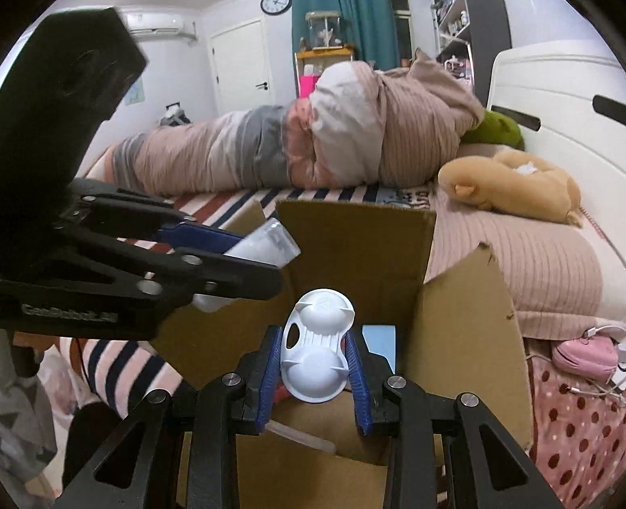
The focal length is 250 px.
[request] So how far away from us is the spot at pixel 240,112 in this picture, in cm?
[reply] Around 67.5 centimetres.
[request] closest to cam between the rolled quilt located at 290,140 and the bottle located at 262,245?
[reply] Closer: the bottle
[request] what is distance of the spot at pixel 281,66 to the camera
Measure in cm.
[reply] I'd estimate 246.4 centimetres.
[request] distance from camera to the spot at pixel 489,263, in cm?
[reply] Around 13.8 centimetres.
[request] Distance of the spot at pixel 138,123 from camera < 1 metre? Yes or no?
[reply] no
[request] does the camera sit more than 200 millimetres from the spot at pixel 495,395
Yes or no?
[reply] no
